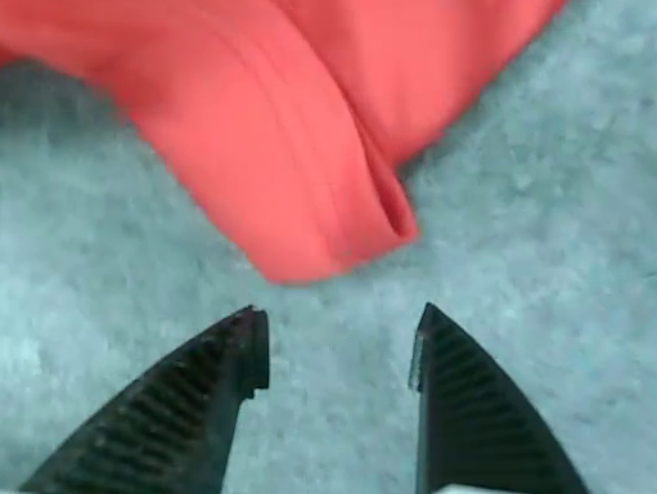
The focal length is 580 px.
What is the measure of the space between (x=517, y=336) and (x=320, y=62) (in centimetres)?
9.7

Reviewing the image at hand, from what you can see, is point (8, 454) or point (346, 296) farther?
point (8, 454)

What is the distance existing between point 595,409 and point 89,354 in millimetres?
160

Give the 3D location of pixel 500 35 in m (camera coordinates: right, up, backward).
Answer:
(0.042, 0.052, -0.146)

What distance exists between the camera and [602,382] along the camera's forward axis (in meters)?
0.178

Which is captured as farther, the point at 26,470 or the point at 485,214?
the point at 26,470

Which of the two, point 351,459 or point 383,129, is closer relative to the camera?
point 383,129

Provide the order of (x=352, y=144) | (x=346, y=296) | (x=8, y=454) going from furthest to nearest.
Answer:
(x=8, y=454)
(x=346, y=296)
(x=352, y=144)

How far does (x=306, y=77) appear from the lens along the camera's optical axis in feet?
0.481

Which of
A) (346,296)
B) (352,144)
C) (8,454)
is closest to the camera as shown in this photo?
(352,144)

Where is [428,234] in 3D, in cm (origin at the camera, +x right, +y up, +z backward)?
(2.8, 0.3, -16.7)

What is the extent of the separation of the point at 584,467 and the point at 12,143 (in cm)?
20.0

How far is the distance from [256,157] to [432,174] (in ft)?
0.158

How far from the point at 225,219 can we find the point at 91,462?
0.290 feet

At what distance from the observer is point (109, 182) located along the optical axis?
168 mm

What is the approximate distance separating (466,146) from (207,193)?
0.072 m

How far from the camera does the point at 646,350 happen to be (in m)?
0.173

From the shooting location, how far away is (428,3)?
5.64 inches

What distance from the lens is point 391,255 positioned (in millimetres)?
170

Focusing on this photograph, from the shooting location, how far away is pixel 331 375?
184 mm

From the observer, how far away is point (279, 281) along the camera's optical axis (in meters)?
0.169

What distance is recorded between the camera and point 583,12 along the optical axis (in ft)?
0.478

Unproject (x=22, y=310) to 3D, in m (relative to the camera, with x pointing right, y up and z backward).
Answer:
(-0.098, -0.020, -0.184)
